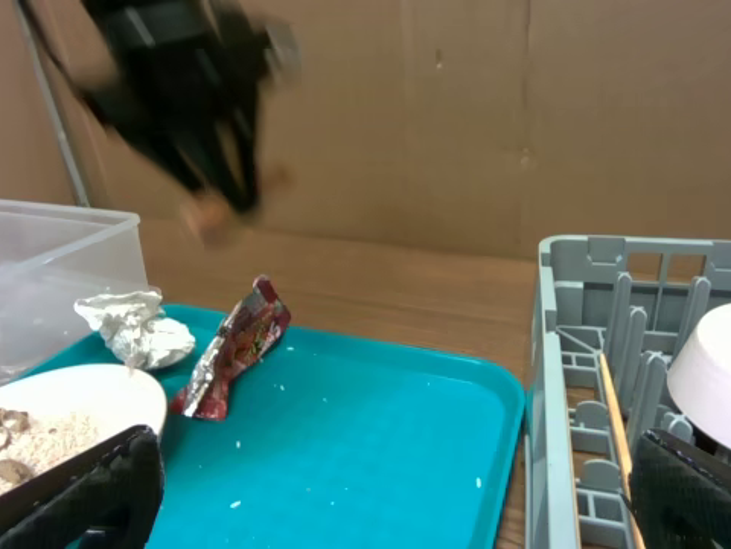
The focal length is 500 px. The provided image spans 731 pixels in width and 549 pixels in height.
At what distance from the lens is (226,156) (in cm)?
29.7

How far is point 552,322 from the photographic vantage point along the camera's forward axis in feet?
0.952

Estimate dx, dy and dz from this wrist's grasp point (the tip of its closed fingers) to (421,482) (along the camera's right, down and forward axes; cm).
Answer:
(3.1, 9.9, 22.0)

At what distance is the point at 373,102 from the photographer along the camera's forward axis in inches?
24.61

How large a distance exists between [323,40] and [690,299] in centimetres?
50.4

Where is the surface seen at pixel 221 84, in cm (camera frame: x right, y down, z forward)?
(-7.7, -10.2, 27.0)

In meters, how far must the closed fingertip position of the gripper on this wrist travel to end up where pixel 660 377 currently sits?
0.239

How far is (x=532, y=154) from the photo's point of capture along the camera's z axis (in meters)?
0.565

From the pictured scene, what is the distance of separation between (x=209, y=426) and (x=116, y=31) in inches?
10.60

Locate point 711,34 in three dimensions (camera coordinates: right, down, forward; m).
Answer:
(0.329, -0.228, 0.445)

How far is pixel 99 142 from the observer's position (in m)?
0.954

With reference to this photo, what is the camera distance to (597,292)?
1.371 ft

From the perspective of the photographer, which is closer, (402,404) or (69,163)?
(402,404)

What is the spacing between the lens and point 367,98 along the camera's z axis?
626 millimetres

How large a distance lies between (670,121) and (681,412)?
32.8cm

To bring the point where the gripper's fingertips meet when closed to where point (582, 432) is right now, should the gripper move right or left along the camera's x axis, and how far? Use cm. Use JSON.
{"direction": "right", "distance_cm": 14.0}

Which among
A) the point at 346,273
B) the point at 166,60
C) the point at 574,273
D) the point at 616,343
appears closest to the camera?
the point at 166,60

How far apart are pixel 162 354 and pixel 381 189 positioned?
1.183 ft

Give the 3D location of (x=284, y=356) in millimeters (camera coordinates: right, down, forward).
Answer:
(-74, 75, 459)

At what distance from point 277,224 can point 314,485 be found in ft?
1.706

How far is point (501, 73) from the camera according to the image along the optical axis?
542 millimetres

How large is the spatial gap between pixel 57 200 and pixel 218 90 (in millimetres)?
949

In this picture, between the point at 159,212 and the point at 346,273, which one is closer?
the point at 346,273

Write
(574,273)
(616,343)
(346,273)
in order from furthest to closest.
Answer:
(346,273)
(574,273)
(616,343)

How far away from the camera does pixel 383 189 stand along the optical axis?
67.2 centimetres

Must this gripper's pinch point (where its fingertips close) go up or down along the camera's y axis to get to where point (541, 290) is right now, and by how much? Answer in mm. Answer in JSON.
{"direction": "up", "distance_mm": 24}
